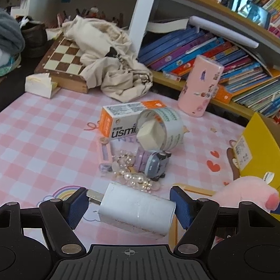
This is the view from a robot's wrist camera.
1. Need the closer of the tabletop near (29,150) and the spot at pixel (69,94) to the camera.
tabletop near (29,150)
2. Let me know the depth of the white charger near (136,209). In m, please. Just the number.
0.125
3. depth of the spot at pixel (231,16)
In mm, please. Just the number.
470
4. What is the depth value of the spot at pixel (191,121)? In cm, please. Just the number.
53.1
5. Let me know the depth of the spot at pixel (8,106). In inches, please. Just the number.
14.4
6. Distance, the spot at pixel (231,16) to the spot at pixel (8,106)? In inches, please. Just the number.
25.5
